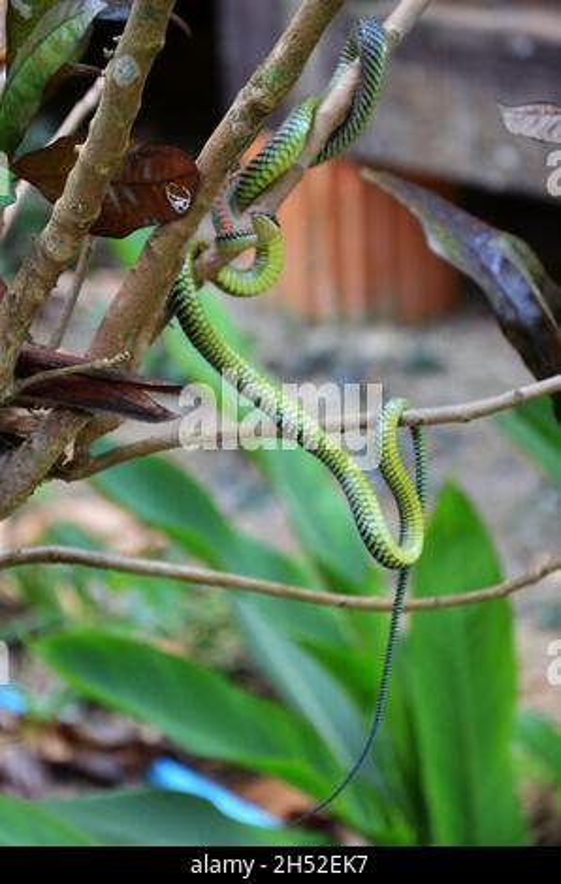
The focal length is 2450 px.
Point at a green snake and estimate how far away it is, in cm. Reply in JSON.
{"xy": [262, 386], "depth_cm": 120.8}
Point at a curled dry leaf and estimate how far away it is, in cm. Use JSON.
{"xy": [128, 190], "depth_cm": 113.8}
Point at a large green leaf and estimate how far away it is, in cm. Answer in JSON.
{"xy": [464, 685], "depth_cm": 179.2}
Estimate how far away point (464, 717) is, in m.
1.789
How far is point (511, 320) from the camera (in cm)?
131.5
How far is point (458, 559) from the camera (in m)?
1.780
